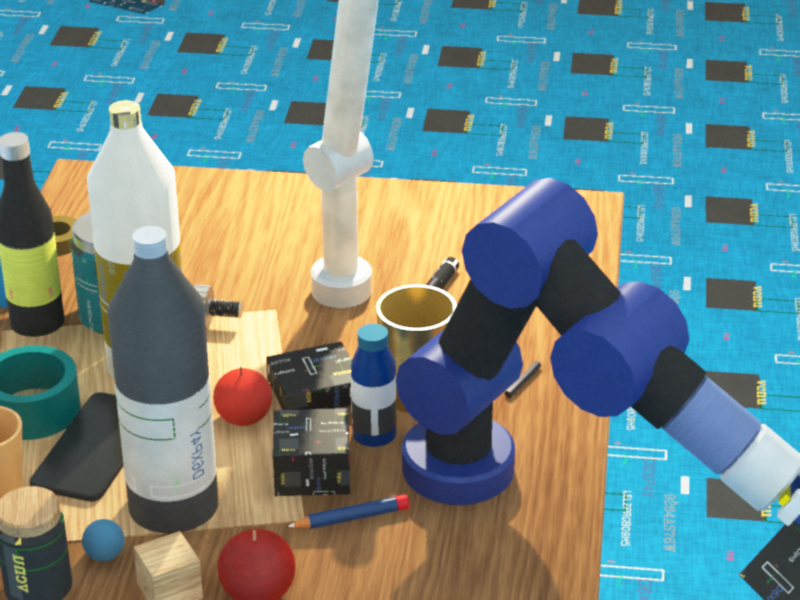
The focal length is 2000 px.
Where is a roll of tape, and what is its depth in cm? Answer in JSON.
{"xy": [40, 374], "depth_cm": 209.6}
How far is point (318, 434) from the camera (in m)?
1.955
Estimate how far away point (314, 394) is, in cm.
205.5
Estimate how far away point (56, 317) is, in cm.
218.7
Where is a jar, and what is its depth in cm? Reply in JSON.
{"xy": [33, 546], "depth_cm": 178.2}
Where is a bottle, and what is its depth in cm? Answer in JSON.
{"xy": [373, 388], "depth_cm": 198.3}
